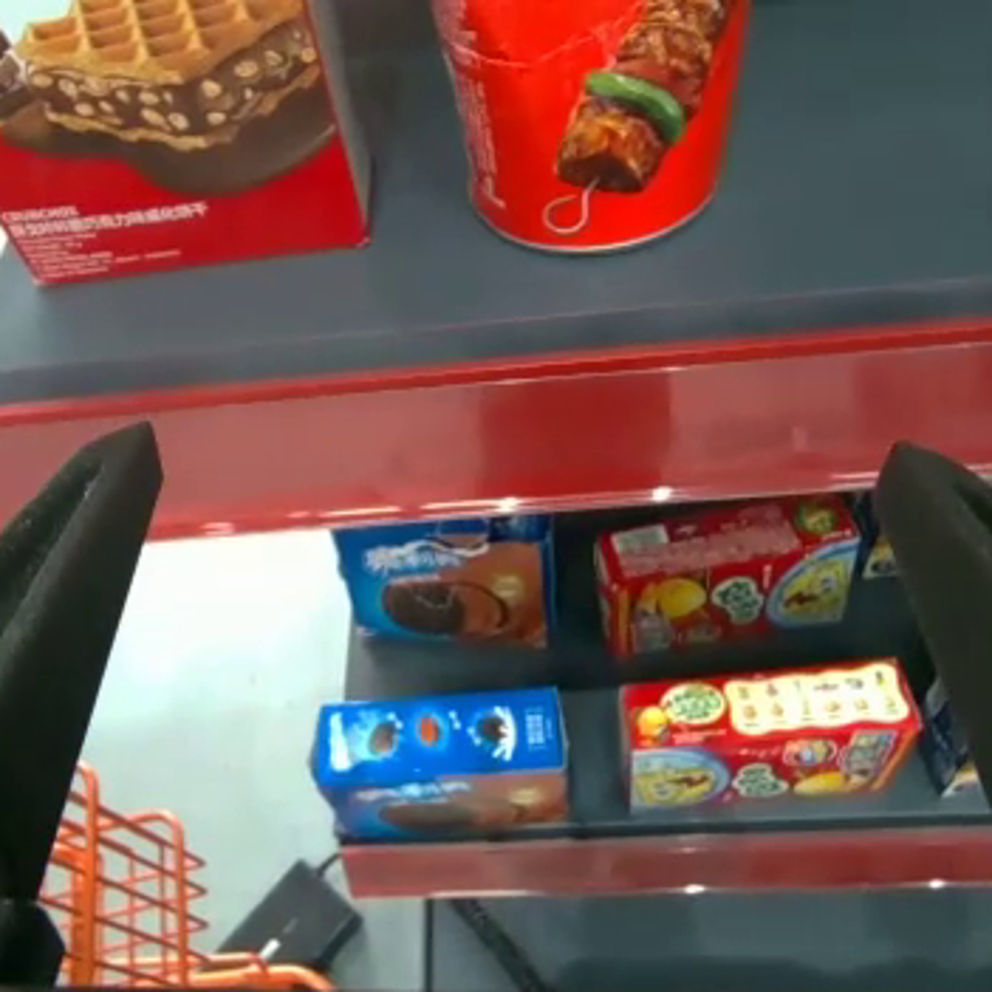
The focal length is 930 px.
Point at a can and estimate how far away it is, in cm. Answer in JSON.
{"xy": [592, 80], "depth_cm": 20.4}
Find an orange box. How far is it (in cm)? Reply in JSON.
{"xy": [772, 733], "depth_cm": 48.9}
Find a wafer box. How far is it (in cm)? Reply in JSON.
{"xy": [145, 122], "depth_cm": 22.1}
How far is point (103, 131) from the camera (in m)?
0.223
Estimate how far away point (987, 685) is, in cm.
10.0
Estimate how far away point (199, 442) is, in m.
0.239
